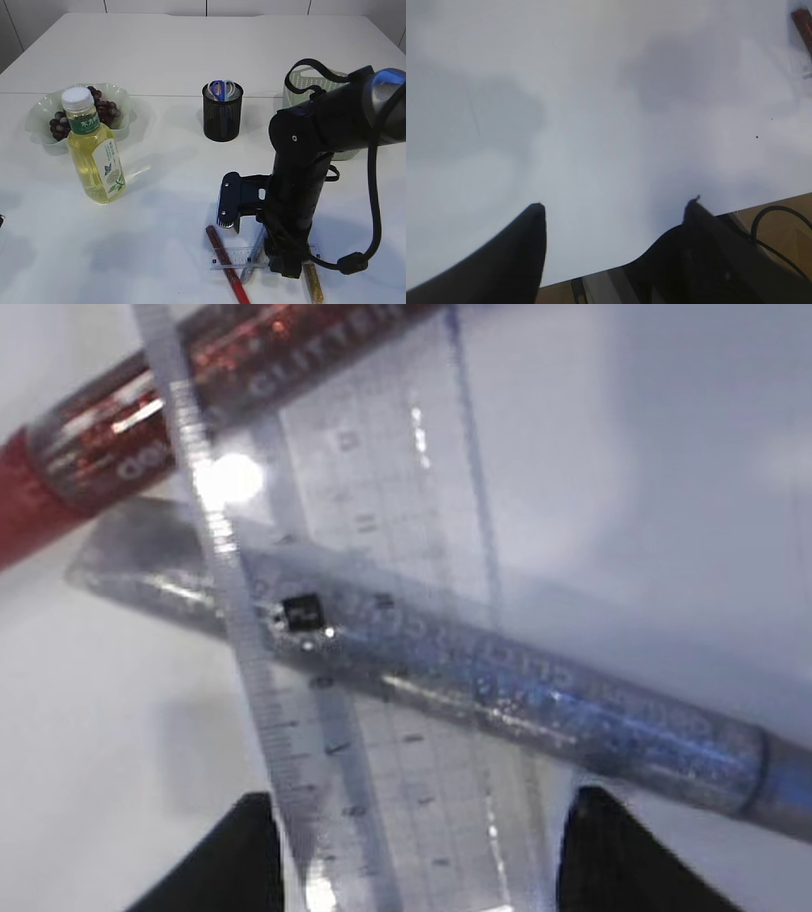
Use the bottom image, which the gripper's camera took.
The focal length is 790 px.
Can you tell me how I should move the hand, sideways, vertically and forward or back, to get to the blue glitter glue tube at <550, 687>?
0.7 inches right, 0.9 inches up, 0.2 inches back
